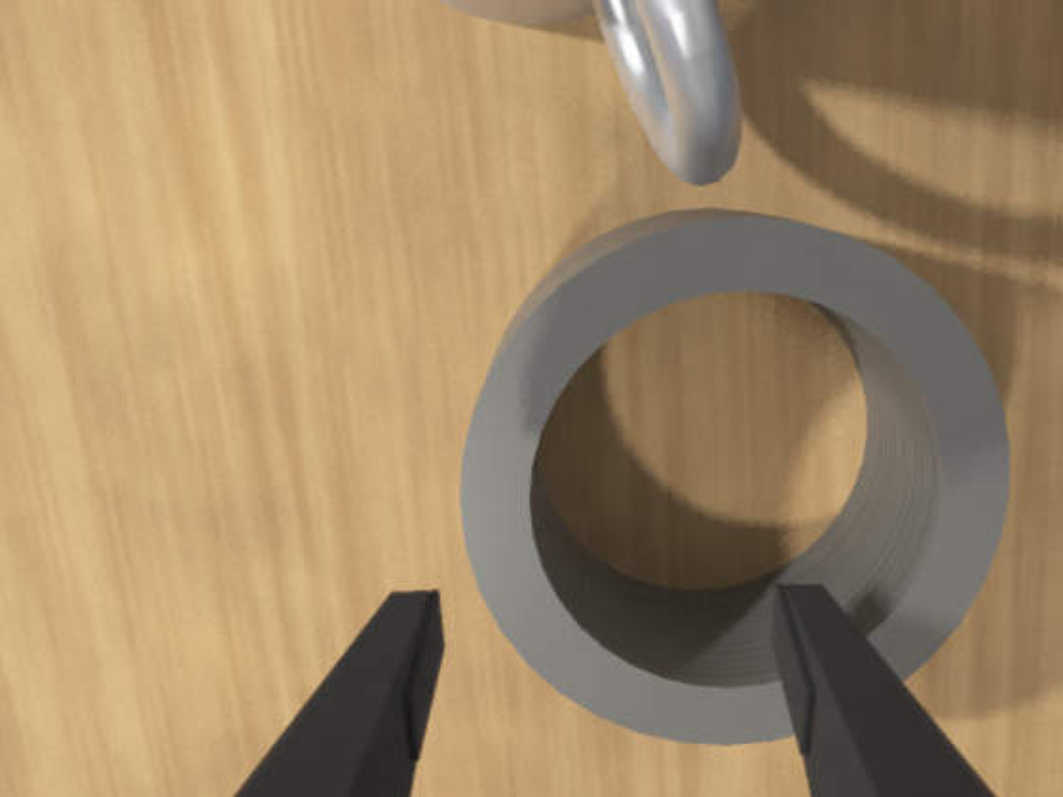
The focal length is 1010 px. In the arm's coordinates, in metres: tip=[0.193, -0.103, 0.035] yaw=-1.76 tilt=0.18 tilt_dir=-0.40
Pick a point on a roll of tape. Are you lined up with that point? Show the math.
Roll of tape: at (866, 556)
Spot straight below the gripper: (588, 438)
Gap right in the picture ≈ 0.058 m
Gap up in the picture ≈ -0.020 m
Picture right, in the arm's axes = (cos(yaw), sin(yaw)) = (cos(-1.76), sin(-1.76)) = (-0.188, -0.982)
Picture up, in the arm's axes = (-sin(yaw), cos(yaw)) = (0.982, -0.188)
Move = gap right × picture right + gap up × picture up = 0.058 × (-0.188, -0.982) + (-0.020) × (0.982, -0.188) = (-0.031, -0.053) m
New position = tip + move = (0.193, -0.103) + (-0.031, -0.053) = (0.162, -0.156) m
Length of the move = √((-0.031)² + (-0.053)²) = 0.061 m
Lined up (within 0.02 m)? 0.061 ≥ 0.02, so no
